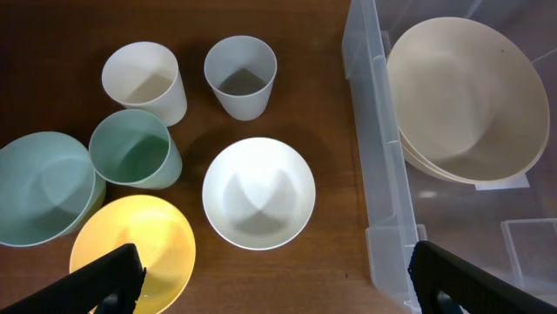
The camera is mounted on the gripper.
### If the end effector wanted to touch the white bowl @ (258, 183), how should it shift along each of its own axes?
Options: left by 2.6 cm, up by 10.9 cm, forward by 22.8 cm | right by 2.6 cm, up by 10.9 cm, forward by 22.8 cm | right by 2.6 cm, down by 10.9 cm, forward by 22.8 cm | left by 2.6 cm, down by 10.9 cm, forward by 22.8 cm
left by 2.6 cm, down by 10.9 cm, forward by 22.8 cm

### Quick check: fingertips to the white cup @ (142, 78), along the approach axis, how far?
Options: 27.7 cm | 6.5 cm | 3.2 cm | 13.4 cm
27.7 cm

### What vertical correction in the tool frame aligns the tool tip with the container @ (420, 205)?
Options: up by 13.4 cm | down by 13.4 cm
down by 13.4 cm

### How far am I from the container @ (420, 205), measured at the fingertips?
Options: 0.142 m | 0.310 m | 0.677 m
0.310 m

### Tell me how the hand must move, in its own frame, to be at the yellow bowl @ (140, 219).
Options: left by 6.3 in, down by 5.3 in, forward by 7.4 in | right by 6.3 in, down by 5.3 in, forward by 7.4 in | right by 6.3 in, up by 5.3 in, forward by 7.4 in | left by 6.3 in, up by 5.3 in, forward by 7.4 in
left by 6.3 in, down by 5.3 in, forward by 7.4 in

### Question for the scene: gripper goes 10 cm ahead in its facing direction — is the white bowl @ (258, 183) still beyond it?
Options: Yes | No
Yes

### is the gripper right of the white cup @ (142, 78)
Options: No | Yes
Yes

